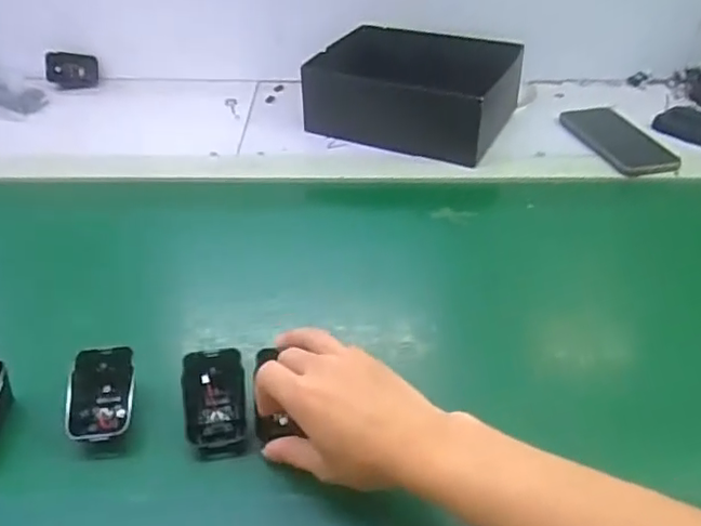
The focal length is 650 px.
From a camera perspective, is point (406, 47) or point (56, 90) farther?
point (56, 90)

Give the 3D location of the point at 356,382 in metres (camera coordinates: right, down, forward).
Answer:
(0.004, 0.072, 0.390)

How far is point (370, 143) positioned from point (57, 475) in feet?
1.683

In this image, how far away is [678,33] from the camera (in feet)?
3.026

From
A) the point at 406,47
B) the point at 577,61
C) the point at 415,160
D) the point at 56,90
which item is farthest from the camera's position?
the point at 577,61

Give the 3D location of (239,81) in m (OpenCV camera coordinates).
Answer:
(-0.164, -0.268, 0.961)

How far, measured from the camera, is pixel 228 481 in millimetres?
445

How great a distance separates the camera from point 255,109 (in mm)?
877

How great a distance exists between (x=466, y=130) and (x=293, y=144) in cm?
21.5

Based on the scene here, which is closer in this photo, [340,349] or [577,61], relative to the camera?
[340,349]

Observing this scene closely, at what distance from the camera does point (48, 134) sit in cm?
83.6

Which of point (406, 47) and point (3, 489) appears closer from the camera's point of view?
point (3, 489)

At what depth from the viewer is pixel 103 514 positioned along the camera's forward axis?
0.424 m

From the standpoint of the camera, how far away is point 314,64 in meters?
0.797

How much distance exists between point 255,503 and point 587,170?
523mm

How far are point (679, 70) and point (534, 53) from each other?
0.721ft

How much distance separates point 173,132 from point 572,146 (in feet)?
1.643

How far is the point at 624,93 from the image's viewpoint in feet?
2.993

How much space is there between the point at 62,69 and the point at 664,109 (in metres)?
0.823

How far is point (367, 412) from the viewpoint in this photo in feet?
1.224

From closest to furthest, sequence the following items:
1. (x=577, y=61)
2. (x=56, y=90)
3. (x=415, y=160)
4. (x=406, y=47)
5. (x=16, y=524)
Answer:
1. (x=16, y=524)
2. (x=415, y=160)
3. (x=406, y=47)
4. (x=56, y=90)
5. (x=577, y=61)

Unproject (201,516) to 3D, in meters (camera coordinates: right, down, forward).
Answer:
(-0.097, 0.165, 0.422)

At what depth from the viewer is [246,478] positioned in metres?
0.446
